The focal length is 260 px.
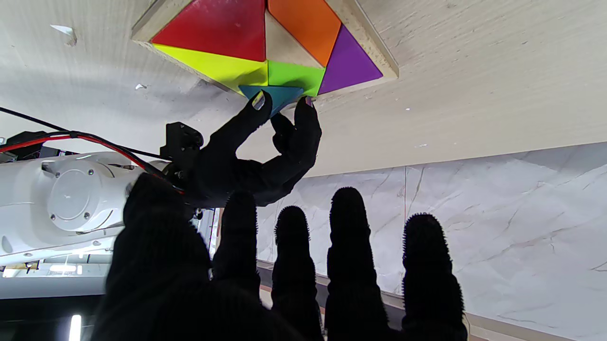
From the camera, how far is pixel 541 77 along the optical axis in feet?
0.71

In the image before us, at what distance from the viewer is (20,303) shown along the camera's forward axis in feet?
12.77

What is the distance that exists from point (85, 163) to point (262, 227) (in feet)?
2.35

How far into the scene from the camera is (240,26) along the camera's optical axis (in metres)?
0.17

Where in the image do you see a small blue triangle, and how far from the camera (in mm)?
(275, 95), 239 mm

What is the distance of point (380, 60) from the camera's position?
0.20m

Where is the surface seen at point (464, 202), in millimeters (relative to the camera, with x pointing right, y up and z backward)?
(318, -49, -489)

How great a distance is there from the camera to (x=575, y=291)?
363 mm

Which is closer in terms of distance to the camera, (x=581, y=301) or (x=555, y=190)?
(x=581, y=301)

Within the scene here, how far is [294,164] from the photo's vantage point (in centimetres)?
23.6

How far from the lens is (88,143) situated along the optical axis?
24.45 inches

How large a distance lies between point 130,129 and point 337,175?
0.50 m

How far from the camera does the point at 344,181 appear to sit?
708 mm

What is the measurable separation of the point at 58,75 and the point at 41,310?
5657mm

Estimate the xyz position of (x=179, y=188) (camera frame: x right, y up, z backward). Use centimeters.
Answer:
(-12.3, -1.2, -27.2)

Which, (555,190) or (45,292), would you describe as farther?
(45,292)

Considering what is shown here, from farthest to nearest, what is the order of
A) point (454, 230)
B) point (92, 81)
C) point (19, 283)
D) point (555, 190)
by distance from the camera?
point (19, 283), point (454, 230), point (555, 190), point (92, 81)

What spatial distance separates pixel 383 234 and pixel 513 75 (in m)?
0.44
